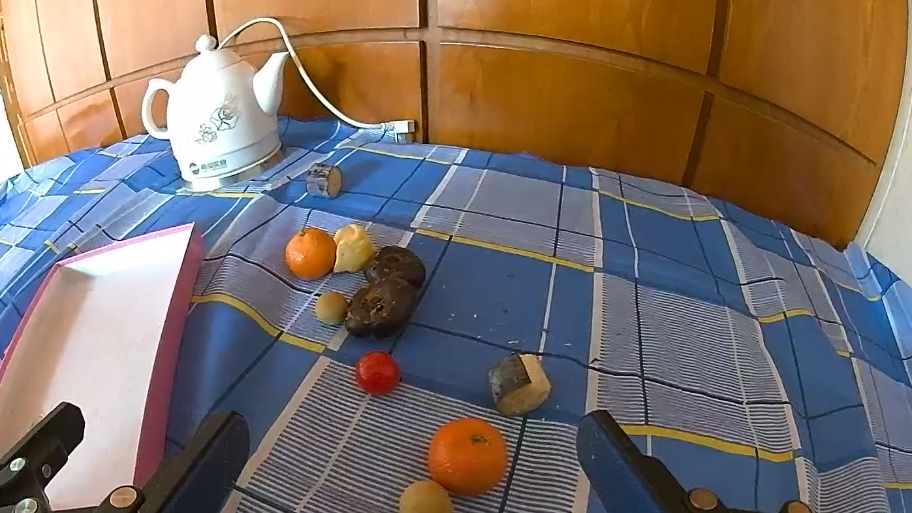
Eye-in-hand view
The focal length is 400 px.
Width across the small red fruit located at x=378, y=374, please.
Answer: I'd estimate 25 millimetres.
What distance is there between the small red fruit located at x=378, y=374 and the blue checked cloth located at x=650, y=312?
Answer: Estimated: 222 millimetres.
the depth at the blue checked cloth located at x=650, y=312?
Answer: The blue checked cloth located at x=650, y=312 sits about 284 millimetres away.
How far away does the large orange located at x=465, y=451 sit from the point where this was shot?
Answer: I'd say 174 millimetres.
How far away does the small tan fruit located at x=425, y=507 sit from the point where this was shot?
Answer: The camera is 164 millimetres from the small tan fruit located at x=425, y=507.
